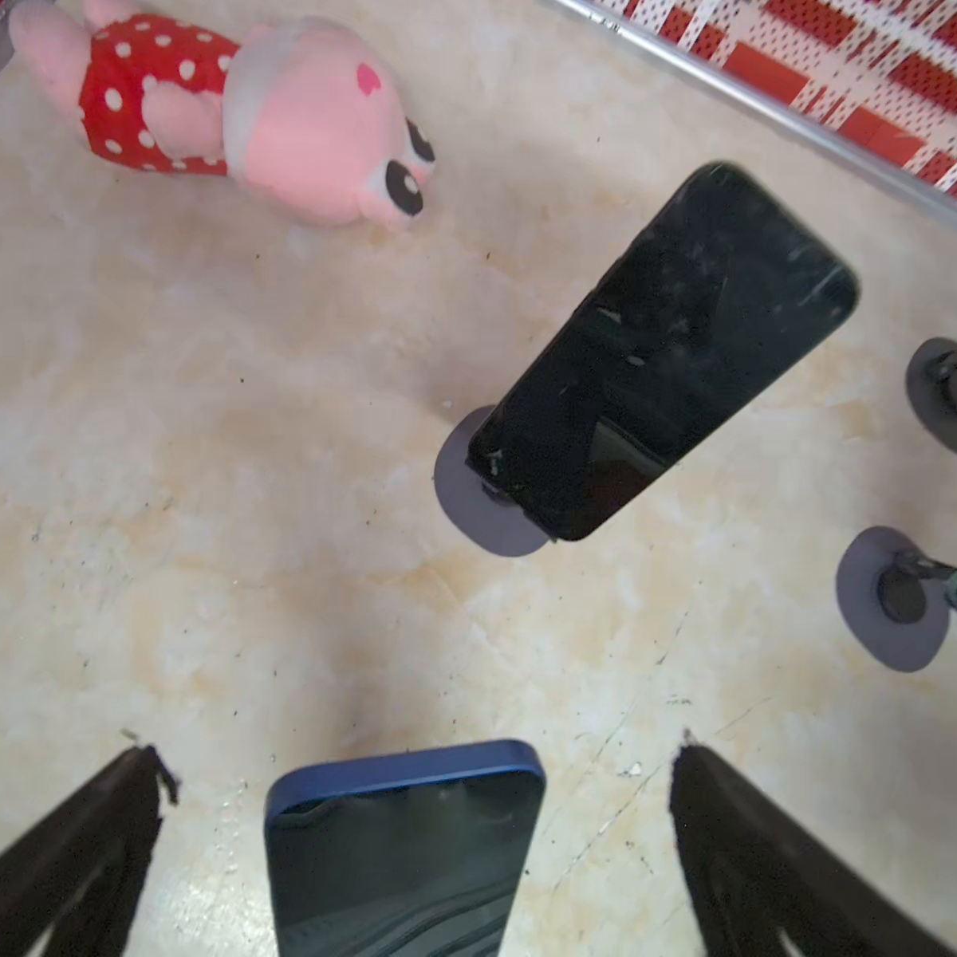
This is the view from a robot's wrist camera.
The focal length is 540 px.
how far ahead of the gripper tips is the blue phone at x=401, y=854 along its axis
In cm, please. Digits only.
2.3
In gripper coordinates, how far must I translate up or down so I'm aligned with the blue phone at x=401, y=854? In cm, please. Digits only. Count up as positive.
-5.9
